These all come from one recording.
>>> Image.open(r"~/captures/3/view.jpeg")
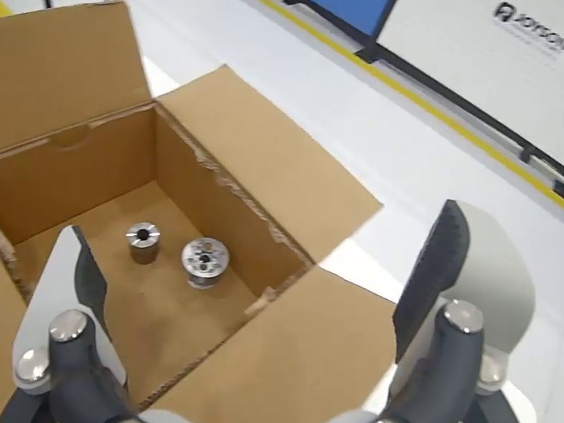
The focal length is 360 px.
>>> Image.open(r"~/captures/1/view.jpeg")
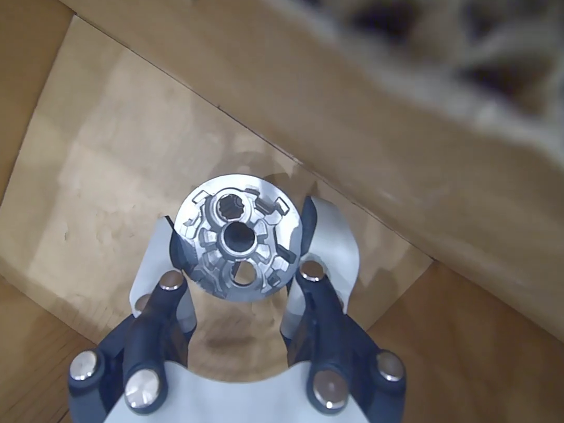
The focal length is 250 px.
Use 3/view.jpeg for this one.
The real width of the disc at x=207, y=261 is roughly 60 millimeters.
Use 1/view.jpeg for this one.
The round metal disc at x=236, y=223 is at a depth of 109 millimeters.
